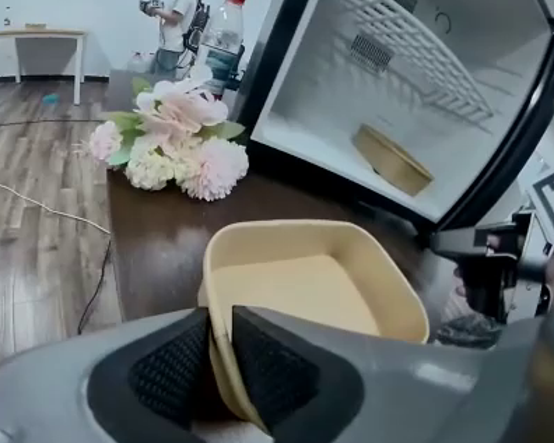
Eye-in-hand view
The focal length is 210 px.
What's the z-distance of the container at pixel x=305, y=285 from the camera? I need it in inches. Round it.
7
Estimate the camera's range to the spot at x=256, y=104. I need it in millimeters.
208
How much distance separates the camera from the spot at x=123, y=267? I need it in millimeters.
112
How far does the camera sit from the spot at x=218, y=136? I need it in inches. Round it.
7
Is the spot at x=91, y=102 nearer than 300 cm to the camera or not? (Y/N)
Y
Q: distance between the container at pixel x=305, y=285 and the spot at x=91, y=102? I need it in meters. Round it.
2.69
